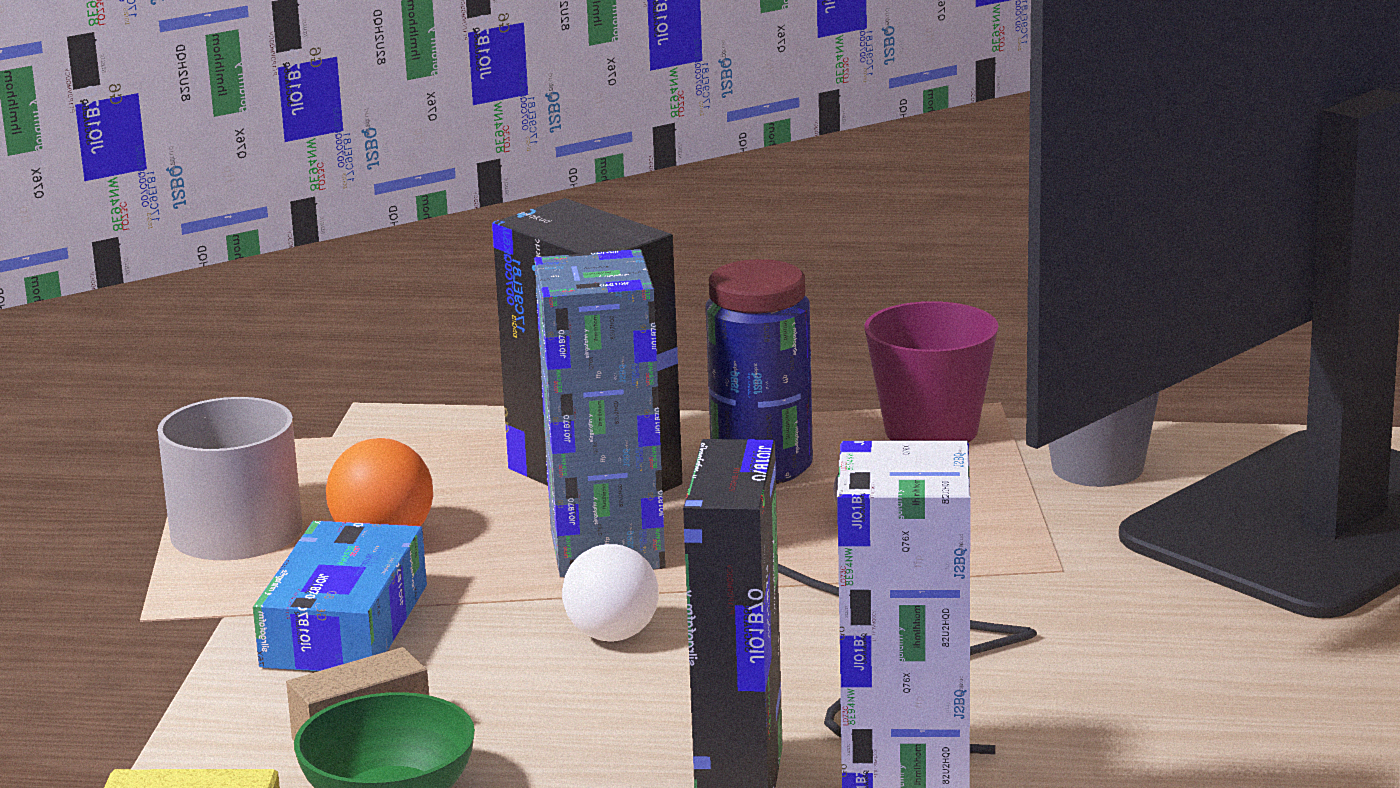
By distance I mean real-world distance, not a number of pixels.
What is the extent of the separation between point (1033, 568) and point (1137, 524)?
7.9cm

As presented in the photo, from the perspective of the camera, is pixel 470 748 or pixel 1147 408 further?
pixel 1147 408

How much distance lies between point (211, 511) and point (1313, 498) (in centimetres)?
68.2

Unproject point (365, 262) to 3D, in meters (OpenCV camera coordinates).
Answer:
(-0.518, -0.204, 4.576)

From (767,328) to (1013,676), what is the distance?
1.025ft

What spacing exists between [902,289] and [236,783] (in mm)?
2910

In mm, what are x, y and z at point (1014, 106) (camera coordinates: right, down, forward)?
(552, -504, 5186)

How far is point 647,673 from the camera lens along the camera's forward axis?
1.705 meters

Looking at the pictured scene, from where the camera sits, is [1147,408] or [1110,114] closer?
[1110,114]

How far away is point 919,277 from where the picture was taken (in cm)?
443.8

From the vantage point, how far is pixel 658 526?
5.949ft

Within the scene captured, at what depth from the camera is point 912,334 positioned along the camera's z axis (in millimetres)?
2015

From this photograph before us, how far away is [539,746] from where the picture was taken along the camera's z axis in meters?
1.633

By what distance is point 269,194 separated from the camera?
460.0 cm

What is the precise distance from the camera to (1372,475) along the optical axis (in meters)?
1.823

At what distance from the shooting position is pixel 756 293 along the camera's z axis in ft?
6.157

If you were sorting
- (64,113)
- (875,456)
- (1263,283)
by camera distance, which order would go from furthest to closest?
(64,113) → (1263,283) → (875,456)
